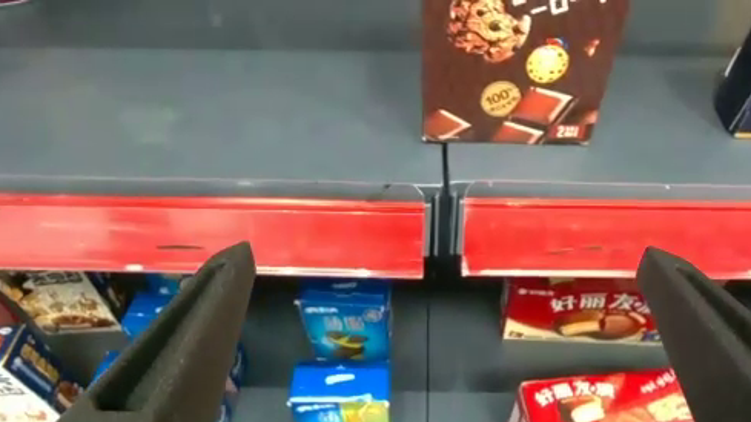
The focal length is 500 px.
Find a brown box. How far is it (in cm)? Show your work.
Position in the image: (516, 52)
Opposite edges: (423, 72), (608, 72)
Span in pixels = 608 - 423 = 185 px
Real span: about 8.6 cm
Depth = focal length * real span / span in pixels = 500 * 8.6 / 185 = 23.2 cm
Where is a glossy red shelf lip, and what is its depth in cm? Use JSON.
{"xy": [544, 237], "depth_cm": 24.8}
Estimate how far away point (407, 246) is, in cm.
25.4
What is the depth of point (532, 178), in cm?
24.4
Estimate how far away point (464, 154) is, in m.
0.258
